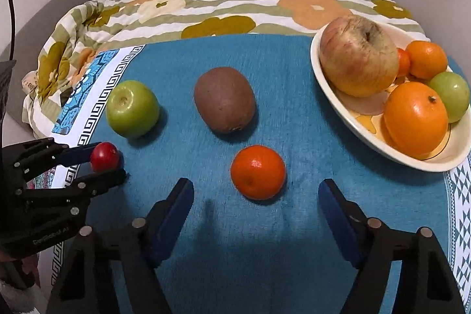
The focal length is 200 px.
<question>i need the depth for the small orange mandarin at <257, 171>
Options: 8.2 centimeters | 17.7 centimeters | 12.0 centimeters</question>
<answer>12.0 centimeters</answer>
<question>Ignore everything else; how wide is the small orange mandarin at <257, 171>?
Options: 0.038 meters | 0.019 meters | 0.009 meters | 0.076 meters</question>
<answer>0.038 meters</answer>
